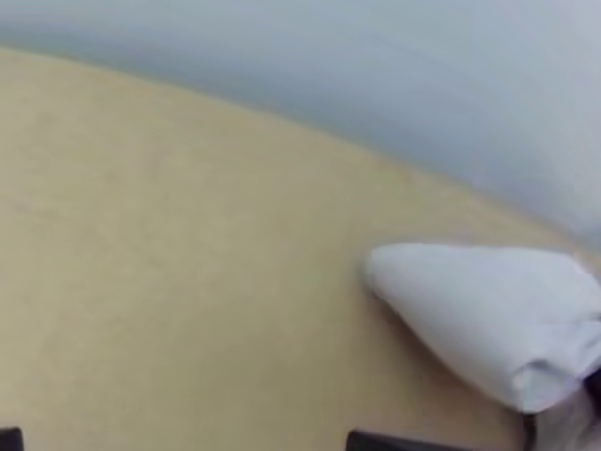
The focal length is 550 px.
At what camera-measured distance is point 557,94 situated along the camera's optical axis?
48.4cm

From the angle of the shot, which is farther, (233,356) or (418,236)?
(418,236)

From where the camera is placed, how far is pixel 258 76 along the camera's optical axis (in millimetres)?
454

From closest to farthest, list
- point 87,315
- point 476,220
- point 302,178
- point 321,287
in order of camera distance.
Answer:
1. point 87,315
2. point 321,287
3. point 302,178
4. point 476,220

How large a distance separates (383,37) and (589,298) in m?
0.25

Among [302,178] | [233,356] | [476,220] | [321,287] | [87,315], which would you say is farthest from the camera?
[476,220]

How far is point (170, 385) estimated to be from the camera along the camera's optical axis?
0.973ft

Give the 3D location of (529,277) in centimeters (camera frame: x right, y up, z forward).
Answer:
(14.8, -2.8, 32.8)

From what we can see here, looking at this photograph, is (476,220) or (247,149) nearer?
(247,149)

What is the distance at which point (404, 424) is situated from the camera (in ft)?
1.18

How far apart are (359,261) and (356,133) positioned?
157 mm

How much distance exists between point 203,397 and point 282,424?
0.05 meters

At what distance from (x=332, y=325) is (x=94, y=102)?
0.24 metres

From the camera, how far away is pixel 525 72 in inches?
18.16

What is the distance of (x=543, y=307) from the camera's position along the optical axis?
310 millimetres

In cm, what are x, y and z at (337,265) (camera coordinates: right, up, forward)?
(2.8, -2.8, 40.2)

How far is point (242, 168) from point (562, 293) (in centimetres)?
24.3

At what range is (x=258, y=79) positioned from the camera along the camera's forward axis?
455 millimetres

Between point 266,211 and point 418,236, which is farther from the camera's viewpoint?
point 418,236

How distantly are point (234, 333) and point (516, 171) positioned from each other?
0.40 metres

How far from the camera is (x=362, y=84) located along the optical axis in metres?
0.47

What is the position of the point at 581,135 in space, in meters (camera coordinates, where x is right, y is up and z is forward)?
(0.308, 0.105, 0.533)

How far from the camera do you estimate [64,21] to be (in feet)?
1.24
